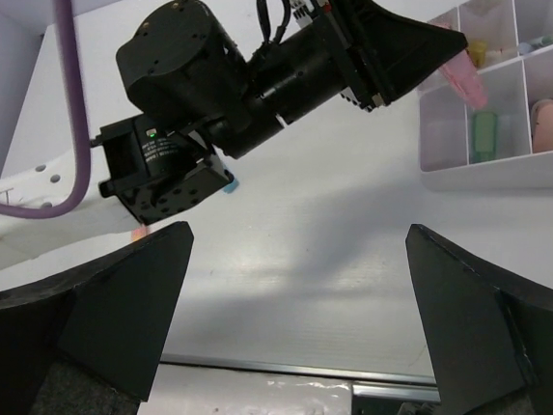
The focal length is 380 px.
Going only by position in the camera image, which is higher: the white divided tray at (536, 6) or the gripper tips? the white divided tray at (536, 6)
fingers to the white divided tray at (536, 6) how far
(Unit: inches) 16
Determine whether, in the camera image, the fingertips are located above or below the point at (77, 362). above
